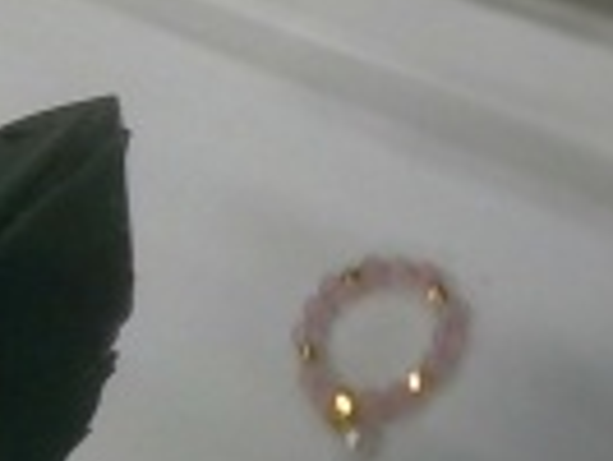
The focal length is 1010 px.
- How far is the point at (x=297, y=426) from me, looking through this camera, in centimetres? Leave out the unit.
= 15.9
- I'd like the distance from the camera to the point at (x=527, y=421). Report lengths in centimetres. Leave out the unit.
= 15.0
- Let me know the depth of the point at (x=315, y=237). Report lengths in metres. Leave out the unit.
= 0.174
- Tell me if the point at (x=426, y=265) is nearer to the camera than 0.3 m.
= yes
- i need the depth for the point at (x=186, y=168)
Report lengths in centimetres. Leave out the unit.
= 18.8
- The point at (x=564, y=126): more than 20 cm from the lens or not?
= no
